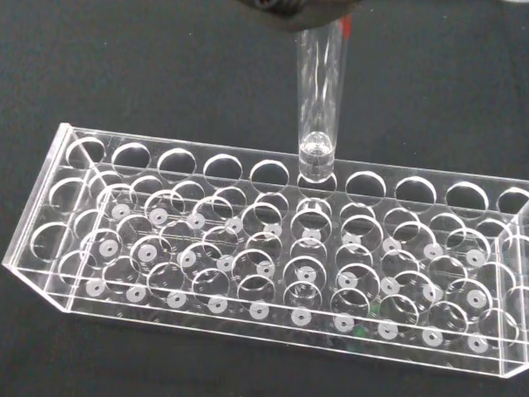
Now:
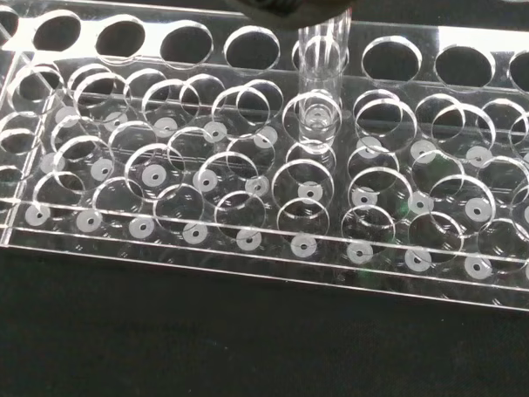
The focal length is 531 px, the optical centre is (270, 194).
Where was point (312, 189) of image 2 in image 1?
[308, 273]
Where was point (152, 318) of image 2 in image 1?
[183, 372]
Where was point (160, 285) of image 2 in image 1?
[189, 346]
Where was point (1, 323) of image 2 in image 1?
[63, 374]
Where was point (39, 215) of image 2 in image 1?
[96, 288]
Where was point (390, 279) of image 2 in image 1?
[367, 344]
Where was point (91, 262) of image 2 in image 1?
[136, 326]
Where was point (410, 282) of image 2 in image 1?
[382, 347]
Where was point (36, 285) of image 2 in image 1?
[92, 344]
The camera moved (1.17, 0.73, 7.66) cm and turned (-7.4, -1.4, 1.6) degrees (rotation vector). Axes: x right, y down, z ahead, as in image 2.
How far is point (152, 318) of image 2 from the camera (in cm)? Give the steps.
Same point in image 1: (183, 372)
Lens distortion: small
With the camera's turn undone = (183, 372) rotated by (7.4, 1.4, -1.6) degrees = (203, 300)
Disparity in x = 203 - 152 = 51 px
Pixels from centre = 203 - 270 = -67 px
Depth = (focal length × move right - pixels from centre × move ahead) / disparity = (531 × 1.17 - (-67) × 7.66) / 51 = (621.27 - (-513.22)) / 51 = 1134.49 / 51 = 22.2 cm
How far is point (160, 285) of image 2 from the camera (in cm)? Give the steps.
Same point in image 1: (189, 346)
Lens distortion: small
With the camera's turn undone = (189, 346) rotated by (7.4, 1.4, -1.6) degrees = (208, 276)
Disparity in x = 208 - 160 = 48 px
Pixels from centre = 208 - 270 = -62 px
Depth = (focal length × move right - pixels from centre × move ahead) / disparity = (531 × 1.17 - (-62) × 7.66) / 48 = (621.27 - (-474.92)) / 48 = 1096.19 / 48 = 22.8 cm
